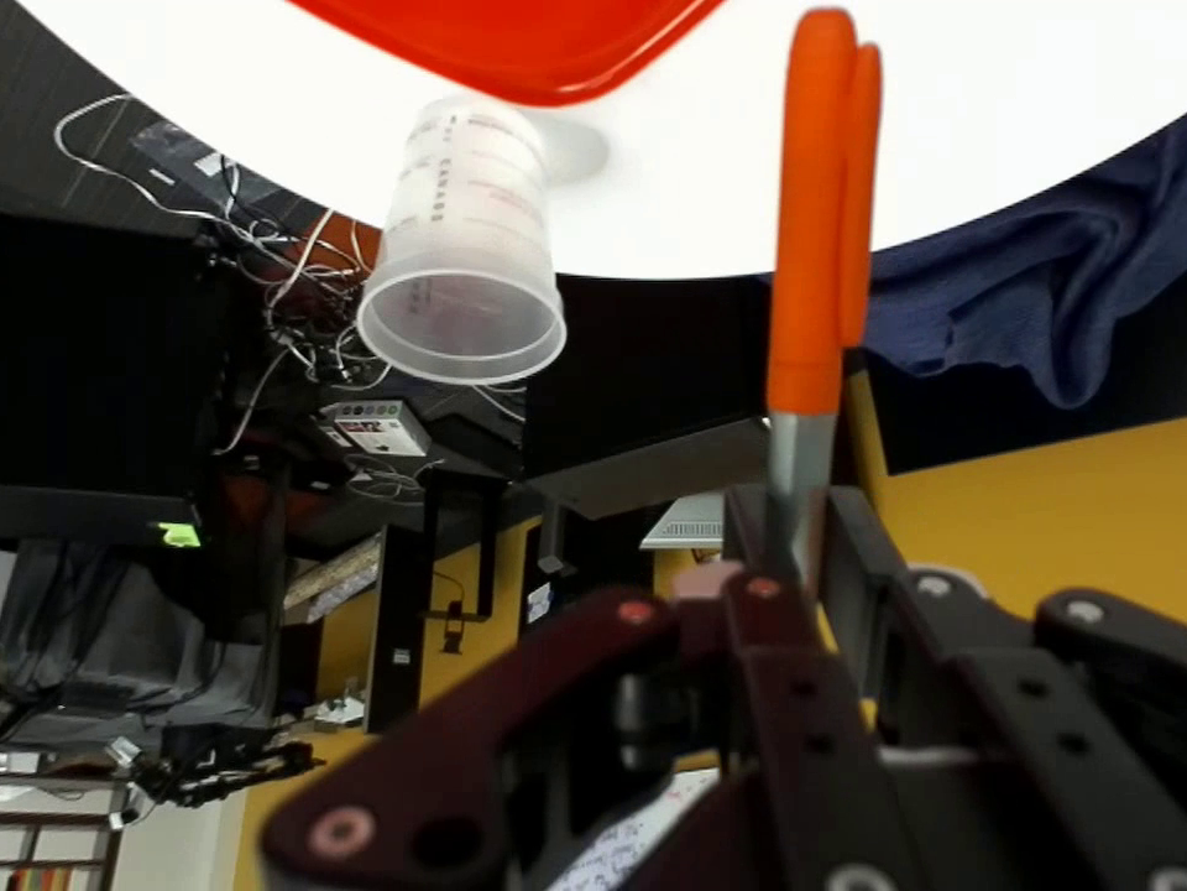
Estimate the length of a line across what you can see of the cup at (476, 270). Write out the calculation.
Physical span ≈ 13.5 cm
Edges: (444, 383), (522, 110)
Apparent span = √((522 − 444)² + (383 − 110)²) = 284 px
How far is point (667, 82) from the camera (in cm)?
40.7
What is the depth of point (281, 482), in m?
2.277
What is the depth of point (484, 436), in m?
2.452
